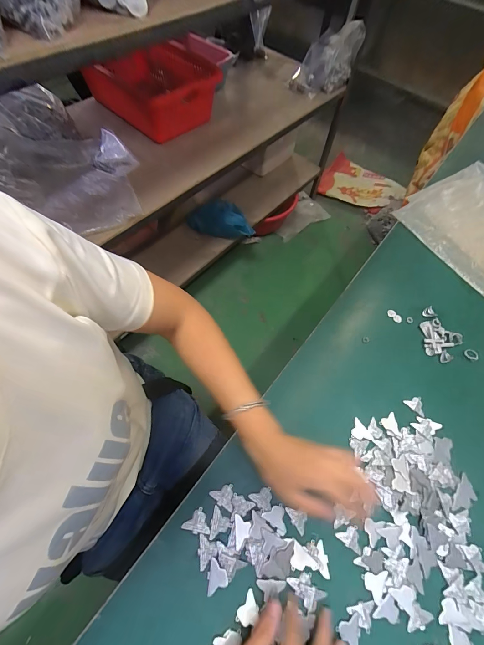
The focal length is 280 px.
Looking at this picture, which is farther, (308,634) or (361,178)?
(361,178)

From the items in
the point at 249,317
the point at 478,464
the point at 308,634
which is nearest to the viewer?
the point at 308,634

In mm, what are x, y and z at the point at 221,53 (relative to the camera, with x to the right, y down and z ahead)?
(-71, -945, 997)

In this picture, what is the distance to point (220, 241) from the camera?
4.052ft

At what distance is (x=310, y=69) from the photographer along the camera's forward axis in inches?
43.61

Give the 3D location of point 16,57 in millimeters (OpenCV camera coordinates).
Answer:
(-321, -377, 405)

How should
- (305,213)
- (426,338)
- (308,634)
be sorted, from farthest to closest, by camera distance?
(305,213), (426,338), (308,634)

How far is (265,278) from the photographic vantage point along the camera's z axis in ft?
4.605

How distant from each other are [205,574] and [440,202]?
0.835 metres

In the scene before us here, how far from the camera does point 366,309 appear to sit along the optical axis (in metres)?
0.557

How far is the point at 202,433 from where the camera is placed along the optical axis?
53.5 centimetres

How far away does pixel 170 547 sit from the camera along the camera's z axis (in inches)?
13.76

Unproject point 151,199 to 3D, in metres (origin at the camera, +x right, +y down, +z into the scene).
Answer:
(-0.304, -0.411, 0.951)

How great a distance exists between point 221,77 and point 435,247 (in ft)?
2.464

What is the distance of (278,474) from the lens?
0.328 meters

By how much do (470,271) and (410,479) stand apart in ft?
1.467

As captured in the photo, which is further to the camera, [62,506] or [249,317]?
[249,317]

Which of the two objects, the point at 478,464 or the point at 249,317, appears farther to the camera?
the point at 249,317

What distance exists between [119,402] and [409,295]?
1.764 feet

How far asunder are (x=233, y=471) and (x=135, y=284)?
0.934 ft

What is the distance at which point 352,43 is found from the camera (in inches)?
38.42

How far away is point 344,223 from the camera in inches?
63.52

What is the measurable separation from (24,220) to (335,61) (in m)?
1.303
